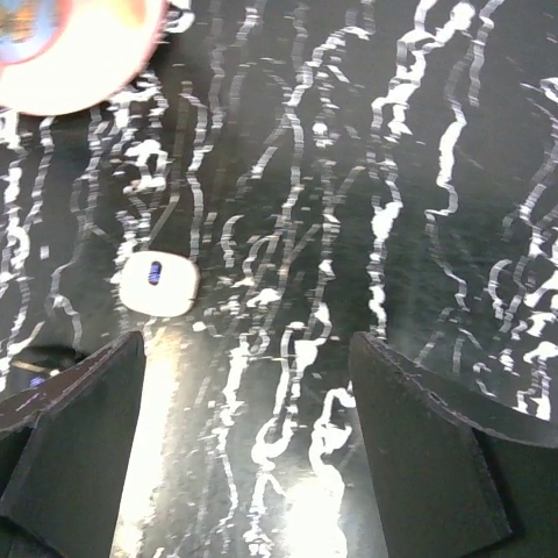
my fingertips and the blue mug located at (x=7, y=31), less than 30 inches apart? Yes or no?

yes

